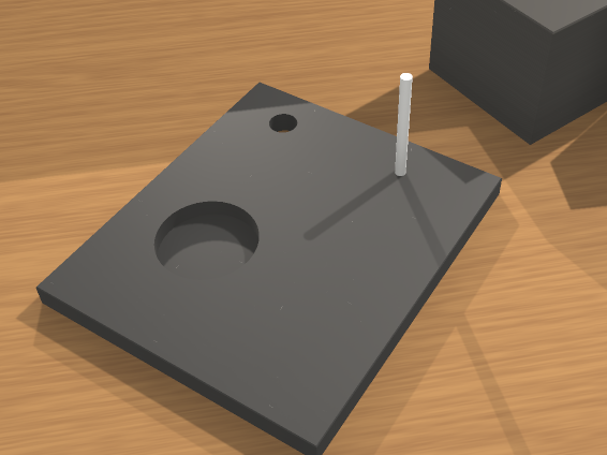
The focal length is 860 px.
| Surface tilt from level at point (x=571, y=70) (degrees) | 90 |
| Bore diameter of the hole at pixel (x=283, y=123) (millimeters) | 17 |
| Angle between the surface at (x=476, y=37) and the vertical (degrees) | 0 |
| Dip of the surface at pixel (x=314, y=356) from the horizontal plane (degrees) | 0 |
